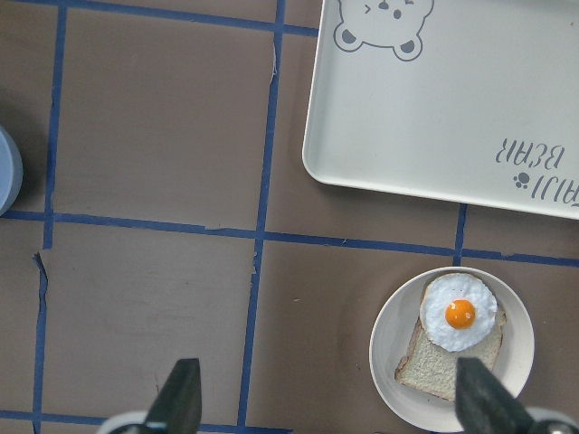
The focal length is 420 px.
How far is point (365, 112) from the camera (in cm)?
48.8
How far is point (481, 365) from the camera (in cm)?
13.5
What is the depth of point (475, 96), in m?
0.49
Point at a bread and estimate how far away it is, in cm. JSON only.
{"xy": [427, 370], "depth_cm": 49.7}
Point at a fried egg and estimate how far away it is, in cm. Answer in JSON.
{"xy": [459, 305], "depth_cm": 48.0}
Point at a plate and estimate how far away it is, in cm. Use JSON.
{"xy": [431, 413], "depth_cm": 50.9}
